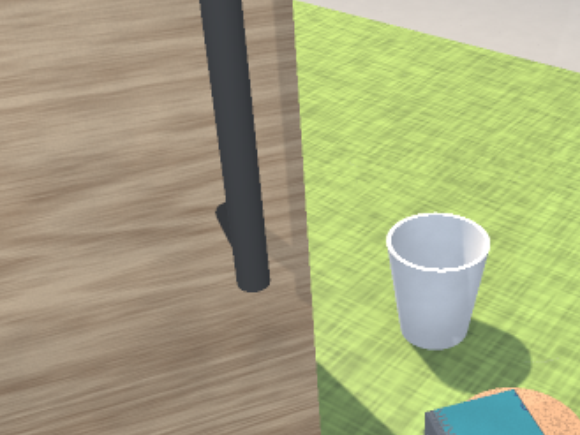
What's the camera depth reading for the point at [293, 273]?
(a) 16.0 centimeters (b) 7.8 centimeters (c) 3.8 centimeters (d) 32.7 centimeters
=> d
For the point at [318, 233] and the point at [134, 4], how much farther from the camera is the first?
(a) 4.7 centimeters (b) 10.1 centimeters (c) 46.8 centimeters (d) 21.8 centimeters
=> c
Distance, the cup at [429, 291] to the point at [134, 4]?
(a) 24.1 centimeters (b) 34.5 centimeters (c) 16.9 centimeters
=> b
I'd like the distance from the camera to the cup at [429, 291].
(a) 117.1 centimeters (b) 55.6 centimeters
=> b
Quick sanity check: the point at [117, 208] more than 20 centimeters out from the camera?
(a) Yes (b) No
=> a
